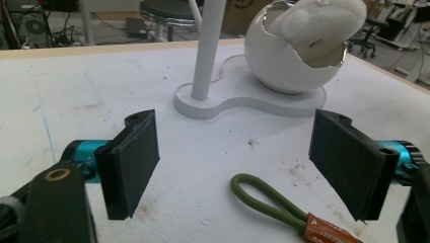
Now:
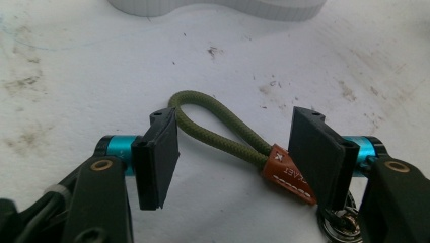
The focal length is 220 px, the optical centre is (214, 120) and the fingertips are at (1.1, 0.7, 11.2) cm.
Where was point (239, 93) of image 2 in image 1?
[275, 174]
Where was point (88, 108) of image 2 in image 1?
[176, 187]
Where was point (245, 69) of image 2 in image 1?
[276, 155]
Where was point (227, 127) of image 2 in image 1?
[271, 200]
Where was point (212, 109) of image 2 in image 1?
[259, 187]
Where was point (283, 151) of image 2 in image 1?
[316, 218]
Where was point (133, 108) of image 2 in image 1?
[205, 186]
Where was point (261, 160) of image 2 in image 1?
[301, 224]
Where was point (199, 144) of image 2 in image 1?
[254, 212]
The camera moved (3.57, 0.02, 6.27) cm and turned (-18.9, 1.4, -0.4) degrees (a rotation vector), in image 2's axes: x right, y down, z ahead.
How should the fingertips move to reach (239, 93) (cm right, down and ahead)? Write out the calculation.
Same point in image 1: (275, 174)
Lens distortion: small
Without the rotation = (275, 174) rotated by (18.9, -1.4, 0.4) degrees = (268, 101)
Shift in x = 268 − 239 = 29 px
Pixels from centre = 268 − 214 = 54 px
Depth = (focal length × move right − pixels from centre × move ahead) ÷ shift = (220 × 3.57 − 54 × 6.27) ÷ 29 = (785.4 − 338.58) ÷ 29 = 446.82 ÷ 29 = 15.4 cm
Right of the camera = (x − centre x) × depth ÷ focal length = (239 − 214) × 15.4 ÷ 220 = 1.8 cm
Down from the camera = (y − centre y) × depth ÷ focal length = (93 − 120) × 15.4 ÷ 220 = -1.9 cm
Offset = (right, down, depth) − fingertips = (1.8, -1.9, 15.4) − (1.1, 0.7, 11.2) = (0.7, -2.6, 4.2) cm
Between the fingers? no
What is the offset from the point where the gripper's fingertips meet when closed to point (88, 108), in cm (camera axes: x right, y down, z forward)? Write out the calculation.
Same point in image 1: (176, 187)
Lens distortion: small
Without the rotation = (176, 187) rotated by (18.9, -1.4, 0.4) degrees = (172, 112)
Shift in x = 172 − 88 = 84 px
Pixels from centre = 172 − 214 = -42 px
Depth = (focal length × move right − pixels from centre × move ahead) ÷ shift = (220 × 3.57 − (-42) × 6.27) ÷ 84 = (785.4 − (-263.34)) ÷ 84 = 1048.74 ÷ 84 = 12.5 cm
Right of the camera = (x − centre x) × depth ÷ focal length = (88 − 214) × 12.5 ÷ 220 = -7.2 cm
Down from the camera = (y − centre y) × depth ÷ focal length = (108 − 120) × 12.5 ÷ 220 = -0.7 cm
Offset = (right, down, depth) − fingertips = (-7.2, -0.7, 12.5) − (1.1, 0.7, 11.2) = (-8.3, -1.4, 1.3) cm
Between the fingers? no
